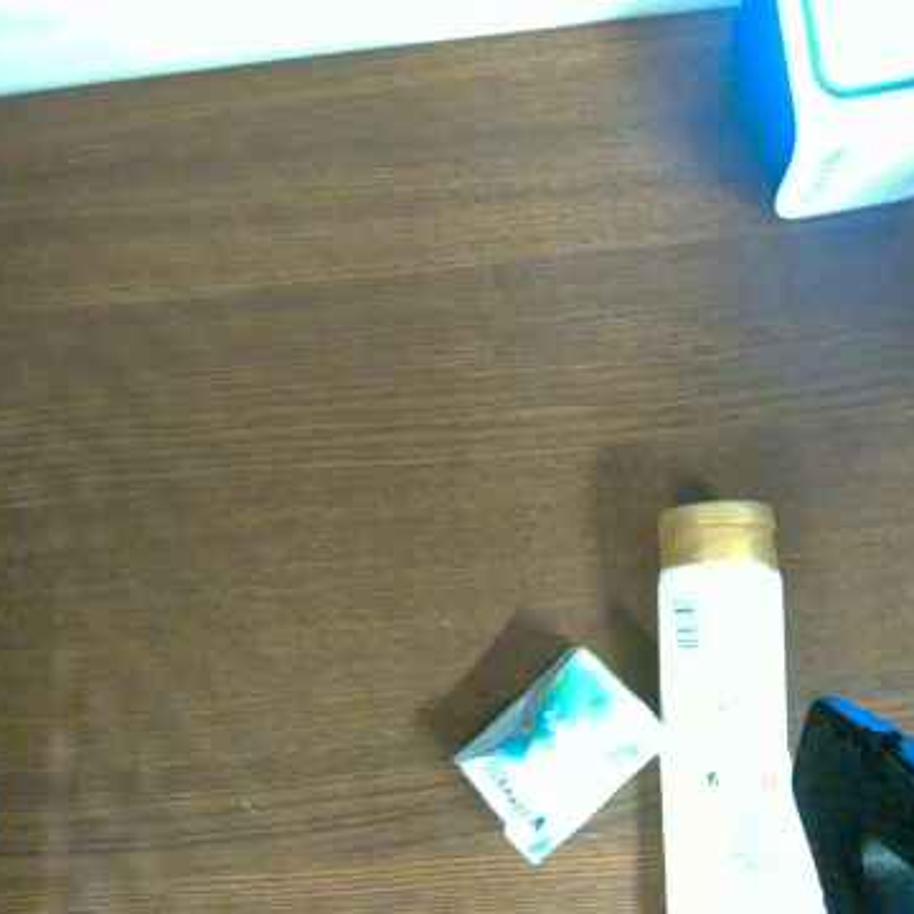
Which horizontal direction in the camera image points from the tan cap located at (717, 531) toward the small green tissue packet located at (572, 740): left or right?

left

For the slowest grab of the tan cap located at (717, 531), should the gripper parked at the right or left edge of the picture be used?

left

